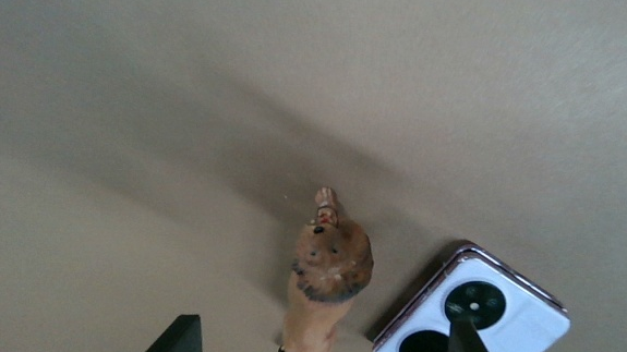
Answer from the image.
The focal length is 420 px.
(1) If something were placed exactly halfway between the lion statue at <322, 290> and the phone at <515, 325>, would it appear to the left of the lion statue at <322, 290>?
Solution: no
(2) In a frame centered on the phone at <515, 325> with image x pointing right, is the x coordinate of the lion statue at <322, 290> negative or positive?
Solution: negative
